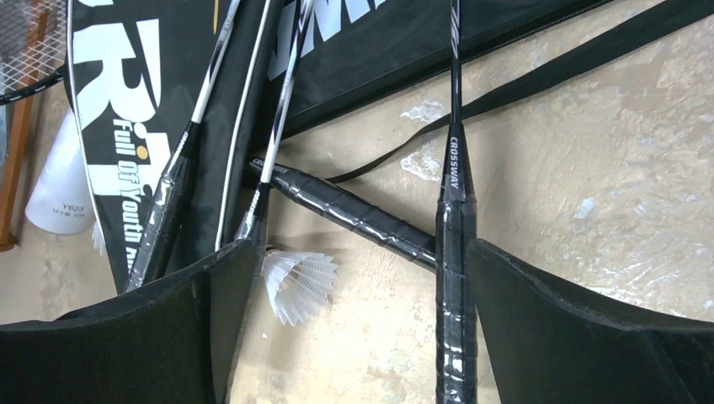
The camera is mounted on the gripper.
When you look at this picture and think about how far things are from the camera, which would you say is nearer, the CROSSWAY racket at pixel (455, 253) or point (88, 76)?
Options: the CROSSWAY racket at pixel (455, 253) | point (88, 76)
the CROSSWAY racket at pixel (455, 253)
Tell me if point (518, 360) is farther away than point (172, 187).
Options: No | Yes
No
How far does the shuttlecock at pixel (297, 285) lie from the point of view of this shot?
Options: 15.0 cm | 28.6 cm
28.6 cm
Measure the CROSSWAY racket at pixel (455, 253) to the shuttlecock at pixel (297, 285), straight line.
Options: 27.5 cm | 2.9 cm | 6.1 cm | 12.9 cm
12.9 cm
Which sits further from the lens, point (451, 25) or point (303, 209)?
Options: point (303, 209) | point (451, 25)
point (303, 209)
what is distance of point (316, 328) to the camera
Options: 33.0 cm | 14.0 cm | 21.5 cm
33.0 cm
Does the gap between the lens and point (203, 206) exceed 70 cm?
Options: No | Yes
No
